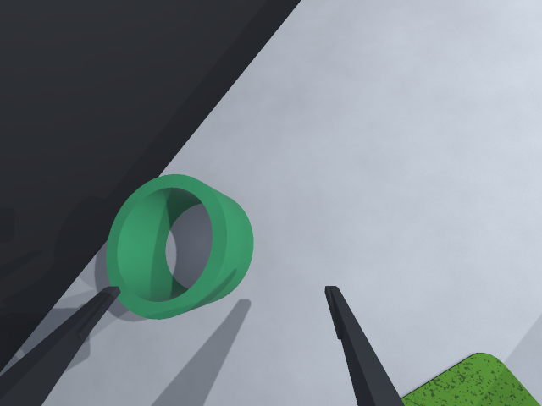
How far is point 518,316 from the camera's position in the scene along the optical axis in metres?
0.128

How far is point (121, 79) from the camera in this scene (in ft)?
0.843

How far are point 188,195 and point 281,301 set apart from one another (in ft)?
0.361

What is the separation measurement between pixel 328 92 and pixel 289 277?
161 mm

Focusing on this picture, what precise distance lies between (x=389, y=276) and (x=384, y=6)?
234 millimetres

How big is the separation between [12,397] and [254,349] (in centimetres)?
12.8

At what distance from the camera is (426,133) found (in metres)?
0.165

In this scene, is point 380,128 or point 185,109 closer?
point 380,128

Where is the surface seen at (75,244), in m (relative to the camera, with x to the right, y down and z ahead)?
(-0.300, 0.064, 0.338)

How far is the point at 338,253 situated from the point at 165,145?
317 millimetres

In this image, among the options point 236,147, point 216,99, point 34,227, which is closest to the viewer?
point 236,147

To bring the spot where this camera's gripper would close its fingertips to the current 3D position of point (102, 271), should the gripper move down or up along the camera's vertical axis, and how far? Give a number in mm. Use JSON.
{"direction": "down", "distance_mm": 25}

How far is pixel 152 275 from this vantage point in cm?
17.5

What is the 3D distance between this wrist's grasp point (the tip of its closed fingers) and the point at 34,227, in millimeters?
328

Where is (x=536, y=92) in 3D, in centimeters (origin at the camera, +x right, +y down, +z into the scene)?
(18.2, -7.6, 15.1)

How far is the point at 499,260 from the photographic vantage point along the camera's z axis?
13.6 centimetres

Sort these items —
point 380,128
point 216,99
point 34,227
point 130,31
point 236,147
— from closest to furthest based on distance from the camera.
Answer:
point 380,128 < point 236,147 < point 130,31 < point 34,227 < point 216,99

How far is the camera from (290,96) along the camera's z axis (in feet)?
0.669

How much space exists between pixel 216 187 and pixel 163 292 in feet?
0.311

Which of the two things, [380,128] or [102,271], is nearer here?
[380,128]

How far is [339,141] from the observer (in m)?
0.182

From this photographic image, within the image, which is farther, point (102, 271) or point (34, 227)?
point (34, 227)

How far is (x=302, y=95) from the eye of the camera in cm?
20.1

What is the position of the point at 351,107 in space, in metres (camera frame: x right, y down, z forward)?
(0.067, -0.080, 0.186)

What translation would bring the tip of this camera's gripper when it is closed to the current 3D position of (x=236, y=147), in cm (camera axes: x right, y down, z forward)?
(-0.9, -9.4, 10.0)

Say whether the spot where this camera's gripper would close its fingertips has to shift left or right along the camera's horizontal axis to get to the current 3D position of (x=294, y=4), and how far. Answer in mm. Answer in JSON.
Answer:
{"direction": "right", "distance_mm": 63}

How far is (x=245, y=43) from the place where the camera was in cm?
35.1
